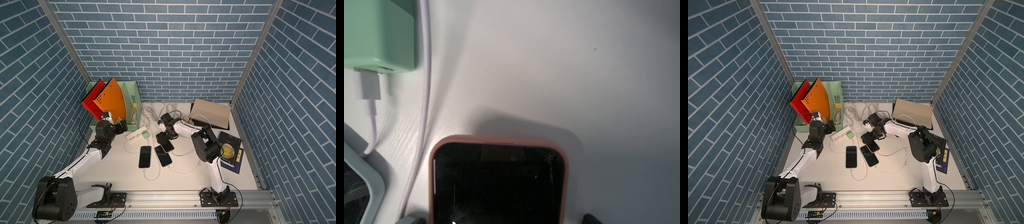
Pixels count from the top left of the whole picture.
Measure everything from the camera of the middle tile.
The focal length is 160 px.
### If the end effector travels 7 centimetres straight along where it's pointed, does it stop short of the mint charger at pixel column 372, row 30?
No

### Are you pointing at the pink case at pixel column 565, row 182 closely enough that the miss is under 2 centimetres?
No

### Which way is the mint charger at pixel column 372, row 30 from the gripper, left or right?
Left

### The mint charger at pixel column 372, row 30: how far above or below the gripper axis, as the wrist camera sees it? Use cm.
9.3 centimetres up

